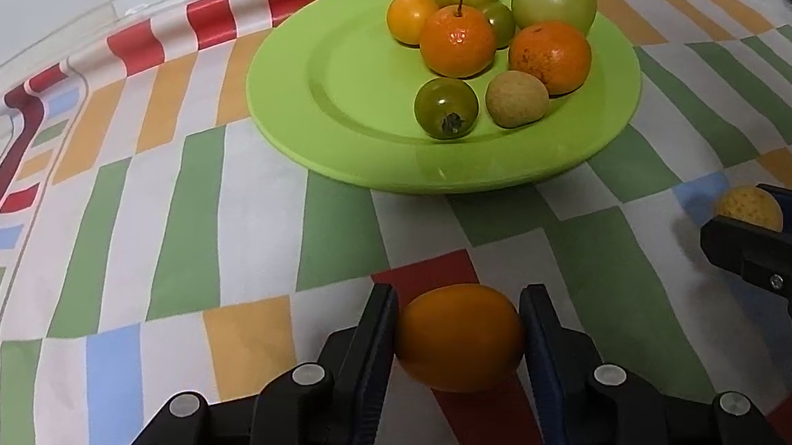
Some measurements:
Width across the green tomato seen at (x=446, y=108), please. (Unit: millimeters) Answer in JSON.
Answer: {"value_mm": 28}
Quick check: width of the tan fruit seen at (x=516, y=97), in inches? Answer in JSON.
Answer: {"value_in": 1.1}
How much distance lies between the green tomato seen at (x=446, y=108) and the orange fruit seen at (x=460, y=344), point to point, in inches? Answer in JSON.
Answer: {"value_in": 4.2}
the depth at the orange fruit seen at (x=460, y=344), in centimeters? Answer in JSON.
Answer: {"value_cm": 10.0}
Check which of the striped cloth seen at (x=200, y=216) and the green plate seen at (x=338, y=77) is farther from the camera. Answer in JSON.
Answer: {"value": "green plate"}
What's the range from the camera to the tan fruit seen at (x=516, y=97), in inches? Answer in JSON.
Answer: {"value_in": 7.2}
